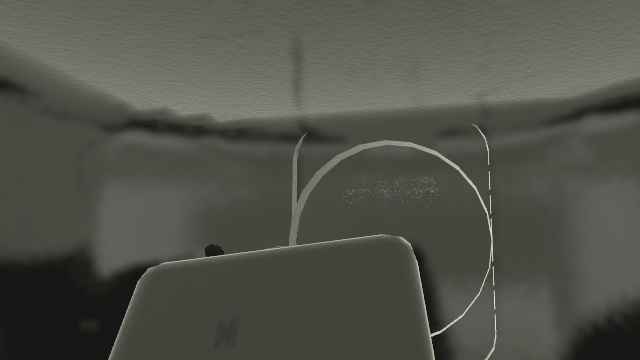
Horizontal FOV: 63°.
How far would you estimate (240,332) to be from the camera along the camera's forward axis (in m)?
0.049

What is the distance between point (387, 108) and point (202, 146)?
0.97 inches

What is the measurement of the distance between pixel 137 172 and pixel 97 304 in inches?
0.63

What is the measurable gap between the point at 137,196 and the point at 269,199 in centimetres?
1.6

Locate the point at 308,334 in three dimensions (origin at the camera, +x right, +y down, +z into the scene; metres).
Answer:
(-0.001, 0.014, 0.048)

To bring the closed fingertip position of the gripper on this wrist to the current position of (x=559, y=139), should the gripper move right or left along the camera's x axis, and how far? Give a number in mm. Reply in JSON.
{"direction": "right", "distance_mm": 23}

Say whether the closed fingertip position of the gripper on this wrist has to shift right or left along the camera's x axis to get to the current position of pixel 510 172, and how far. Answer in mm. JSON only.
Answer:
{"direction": "right", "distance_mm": 18}

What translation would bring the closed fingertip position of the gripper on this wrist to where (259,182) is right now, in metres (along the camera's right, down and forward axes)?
(-0.012, 0.013, -0.088)

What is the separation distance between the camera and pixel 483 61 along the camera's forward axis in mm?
46

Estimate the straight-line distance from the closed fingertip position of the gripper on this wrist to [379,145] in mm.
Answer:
92

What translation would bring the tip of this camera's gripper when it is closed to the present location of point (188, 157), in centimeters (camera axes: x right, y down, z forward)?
(-2.1, 1.0, -9.0)

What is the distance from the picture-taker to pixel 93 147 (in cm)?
6.0

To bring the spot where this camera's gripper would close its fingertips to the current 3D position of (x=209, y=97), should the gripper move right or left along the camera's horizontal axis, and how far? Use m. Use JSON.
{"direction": "left", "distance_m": 0.017}

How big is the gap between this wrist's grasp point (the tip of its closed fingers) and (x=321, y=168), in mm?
93

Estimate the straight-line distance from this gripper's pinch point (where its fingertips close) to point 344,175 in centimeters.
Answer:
9.1

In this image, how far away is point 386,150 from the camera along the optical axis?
0.066m

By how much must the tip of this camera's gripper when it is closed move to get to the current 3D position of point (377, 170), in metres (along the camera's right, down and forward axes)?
(0.003, 0.012, -0.092)
